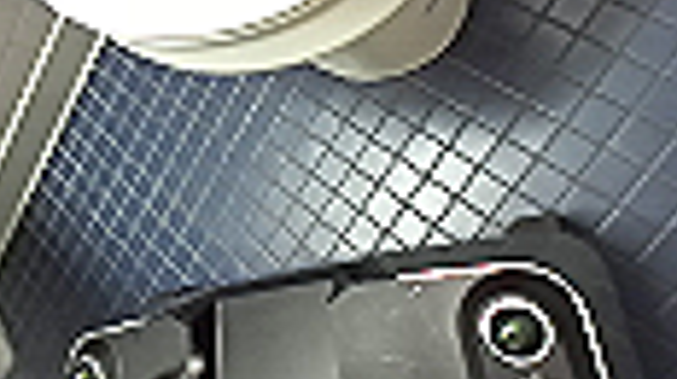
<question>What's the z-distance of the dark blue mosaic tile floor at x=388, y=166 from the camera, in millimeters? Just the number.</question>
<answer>796</answer>
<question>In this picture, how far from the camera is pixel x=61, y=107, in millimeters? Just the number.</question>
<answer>1069</answer>
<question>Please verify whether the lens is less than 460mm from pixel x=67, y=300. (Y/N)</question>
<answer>N</answer>
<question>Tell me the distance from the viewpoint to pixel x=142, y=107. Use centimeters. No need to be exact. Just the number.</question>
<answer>102</answer>
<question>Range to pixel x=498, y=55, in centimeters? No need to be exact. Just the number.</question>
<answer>71</answer>
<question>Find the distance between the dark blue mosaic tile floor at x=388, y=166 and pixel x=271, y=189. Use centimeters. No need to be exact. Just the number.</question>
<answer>22</answer>
